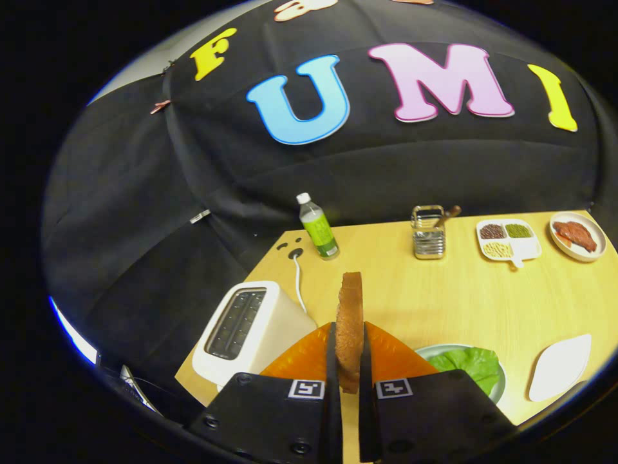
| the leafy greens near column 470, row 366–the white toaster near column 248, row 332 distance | 31.3 centimetres |
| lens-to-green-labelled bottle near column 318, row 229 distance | 55.4 centimetres |
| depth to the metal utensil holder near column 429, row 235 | 42.5 centimetres |
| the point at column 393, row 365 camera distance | 7.6 centimetres |
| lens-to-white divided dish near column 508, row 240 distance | 32.0 centimetres |
